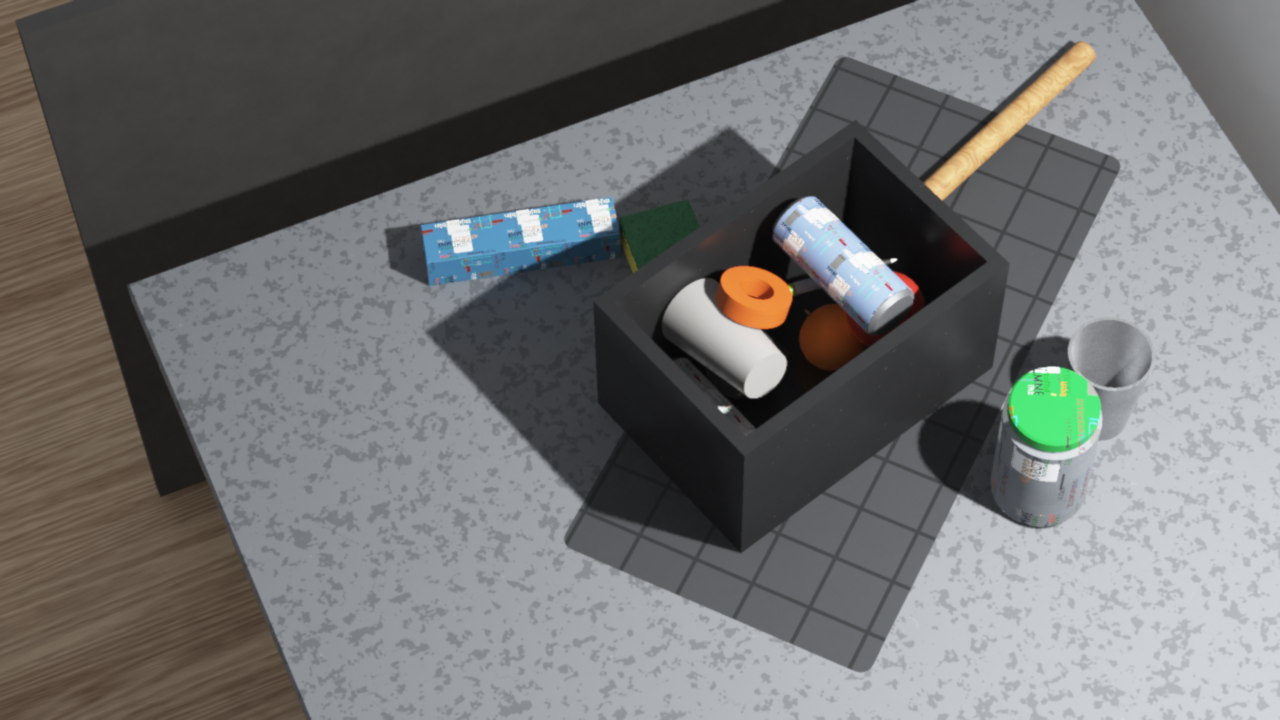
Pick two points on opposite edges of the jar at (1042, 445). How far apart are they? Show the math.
Real span ≈ 8.3 cm
Opposite edges: (998, 437), (1094, 456)
Span in the image = √((1094 − 998)² + (456 − 437)²) = 98 px
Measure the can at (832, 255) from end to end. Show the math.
Real span ≈ 14.1 cm
Opposite edges: (785, 209), (899, 321)
Span in the image = √((899 − 785)² + (321 − 209)²) = 160 px
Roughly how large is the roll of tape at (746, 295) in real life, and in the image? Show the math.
Real span ≈ 6.3 cm
Opposite edges: (719, 286), (788, 309)
Span in the image = √((788 − 719)² + (309 − 286)²) = 73 px
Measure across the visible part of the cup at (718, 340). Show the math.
Real span ≈ 11.8 cm
Opposite edges: (677, 294), (766, 392)
Span in the image = √((766 − 677)² + (392 − 294)²) = 132 px
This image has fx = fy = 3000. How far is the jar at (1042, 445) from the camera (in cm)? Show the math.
Distance from the camera = focal length × real span / span in the image = 3000 × 8.3 / 98 = 254.1 cm
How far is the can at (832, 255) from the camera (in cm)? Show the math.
Distance from the camera = focal length × real span / span in the image = 3000 × 14.1 / 160 = 264.4 cm
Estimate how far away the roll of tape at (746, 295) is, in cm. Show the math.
Distance from the camera = focal length × real span / span in the image = 3000 × 6.3 / 73 = 258.9 cm
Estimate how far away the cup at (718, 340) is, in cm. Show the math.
Distance from the camera = focal length × real span / span in the image = 3000 × 11.8 / 132 = 268.2 cm
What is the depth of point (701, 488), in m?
2.615
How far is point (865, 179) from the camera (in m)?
2.686
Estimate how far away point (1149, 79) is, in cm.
289.7
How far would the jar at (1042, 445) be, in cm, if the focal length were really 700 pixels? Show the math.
Distance from the camera = focal length × real span / span in the image = 700 × 8.3 / 98 = 59.3 cm
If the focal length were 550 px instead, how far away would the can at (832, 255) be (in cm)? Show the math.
Distance from the camera = focal length × real span / span in the image = 550 × 14.1 / 160 = 48.5 cm
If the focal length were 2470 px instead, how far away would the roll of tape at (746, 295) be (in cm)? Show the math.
Distance from the camera = focal length × real span / span in the image = 2470 × 6.3 / 73 = 213.2 cm
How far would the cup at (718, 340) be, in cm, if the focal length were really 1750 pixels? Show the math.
Distance from the camera = focal length × real span / span in the image = 1750 × 11.8 / 132 = 156.4 cm
